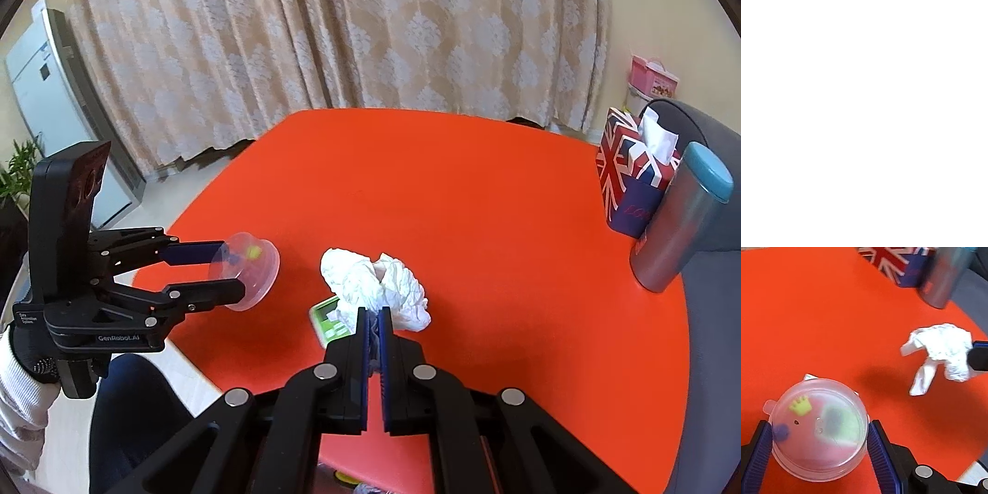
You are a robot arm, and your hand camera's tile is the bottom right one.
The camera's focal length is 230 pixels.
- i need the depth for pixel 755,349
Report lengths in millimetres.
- Roughly 250 millimetres from the viewpoint.
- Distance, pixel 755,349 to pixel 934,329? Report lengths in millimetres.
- Looks like 198 millimetres.
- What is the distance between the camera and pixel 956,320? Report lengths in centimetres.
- Roughly 44.5 centimetres from the viewpoint.
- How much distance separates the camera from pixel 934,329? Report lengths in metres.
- About 0.160 metres from the camera.
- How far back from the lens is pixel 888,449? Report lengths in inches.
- Around 3.7 inches.
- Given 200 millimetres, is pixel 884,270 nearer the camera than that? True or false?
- false
